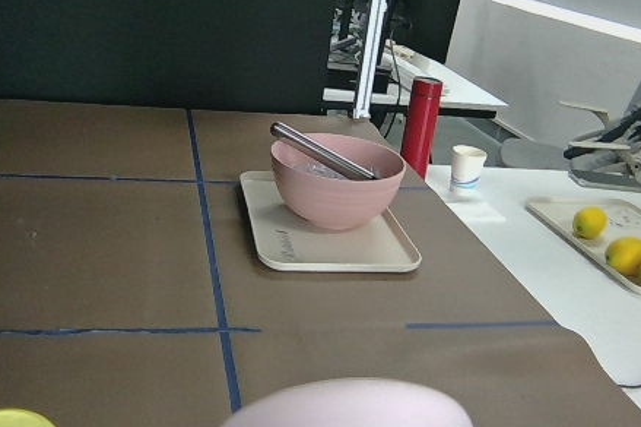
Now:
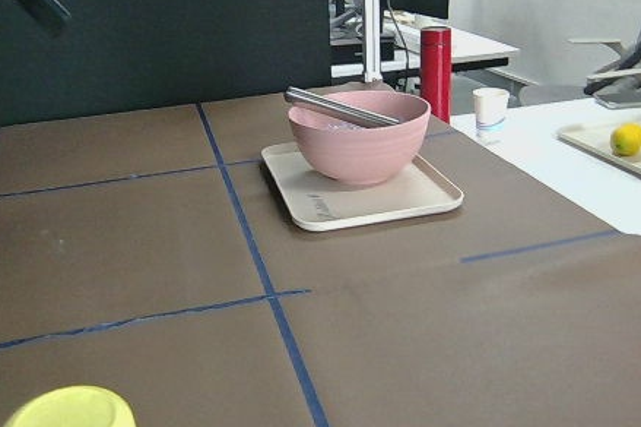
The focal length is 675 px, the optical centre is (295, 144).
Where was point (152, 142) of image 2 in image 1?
[138, 145]
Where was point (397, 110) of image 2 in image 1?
[376, 163]
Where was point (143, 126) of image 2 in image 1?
[132, 125]
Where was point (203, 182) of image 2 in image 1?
[179, 196]
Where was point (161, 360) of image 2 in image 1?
[109, 376]
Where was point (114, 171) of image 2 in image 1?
[96, 169]
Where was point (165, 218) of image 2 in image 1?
[137, 229]
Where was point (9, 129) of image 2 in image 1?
[1, 103]
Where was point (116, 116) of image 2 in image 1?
[107, 109]
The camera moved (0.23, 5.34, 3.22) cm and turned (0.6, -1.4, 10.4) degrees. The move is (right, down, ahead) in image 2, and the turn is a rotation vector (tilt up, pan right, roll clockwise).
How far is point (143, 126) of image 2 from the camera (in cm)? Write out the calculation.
Same point in image 1: (132, 125)
Lens distortion: small
With the camera's turn undone = (132, 125) rotated by (-0.6, 1.4, -10.4) degrees = (149, 160)
Disparity in y = 160 - 126 = 34 px
Pixels from centre = 160 - 144 = 16 px
Depth = (focal length * move down - pixels from centre * move ahead) / disparity = (675 * 5.34 - 16 * 3.22) / 34 = (3604.5 - 51.52) / 34 = 3552.98 / 34 = 104.5 cm
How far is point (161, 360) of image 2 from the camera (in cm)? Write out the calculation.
Same point in image 1: (109, 376)
Lens distortion: small
With the camera's turn undone = (109, 376) rotated by (-0.6, 1.4, -10.4) degrees = (171, 411)
Disparity in y = 411 - 360 = 51 px
Pixels from centre = 411 - 144 = 267 px
Depth = (focal length * move down - pixels from centre * move ahead) / disparity = (675 * 5.34 - 267 * 3.22) / 51 = (3604.5 - 859.74) / 51 = 2744.76 / 51 = 53.8 cm
